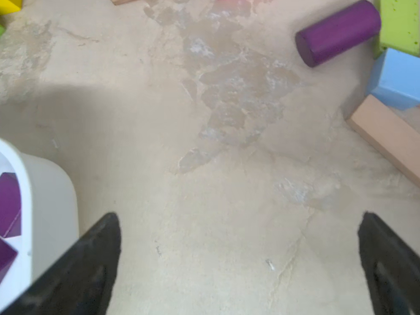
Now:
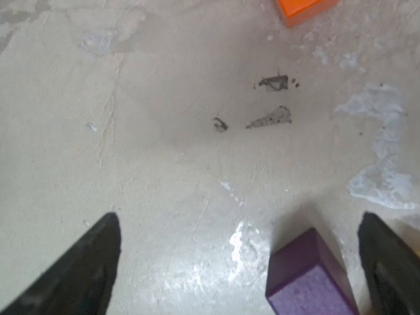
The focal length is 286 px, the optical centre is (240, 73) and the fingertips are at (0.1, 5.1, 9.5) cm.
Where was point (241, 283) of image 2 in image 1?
out of view
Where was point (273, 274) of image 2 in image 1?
out of view
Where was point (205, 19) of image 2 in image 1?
[391, 209]
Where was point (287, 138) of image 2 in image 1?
out of view
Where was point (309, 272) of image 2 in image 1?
out of view
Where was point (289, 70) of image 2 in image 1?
out of view
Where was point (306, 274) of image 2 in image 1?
out of view
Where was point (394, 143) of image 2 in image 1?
out of view
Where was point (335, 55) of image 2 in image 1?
out of view
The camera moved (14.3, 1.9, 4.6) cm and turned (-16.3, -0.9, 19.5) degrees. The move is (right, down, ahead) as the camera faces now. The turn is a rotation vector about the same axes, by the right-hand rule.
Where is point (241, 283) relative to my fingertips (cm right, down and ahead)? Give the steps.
Match in image 1: out of view, so can't triangulate
Estimated depth ≈ 15.6 cm
Right of the camera ≈ 0.1 cm
Down from the camera ≈ 10.7 cm
From the fingertips = (right, down, depth) - fingertips = (0.1, 10.7, 15.6) - (0.1, 5.1, 9.5) = (0.0, 5.6, 6.1) cm
Between the fingers? no
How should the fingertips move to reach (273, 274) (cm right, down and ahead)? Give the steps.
Match in image 1: out of view, so can't triangulate
Estimated depth ≈ 13.5 cm
Right of the camera ≈ 1.6 cm
Down from the camera ≈ 8.9 cm
From the fingertips = (right, down, depth) - fingertips = (1.6, 8.9, 13.5) - (0.1, 5.1, 9.5) = (1.5, 3.8, 4.0) cm
Between the fingers? no
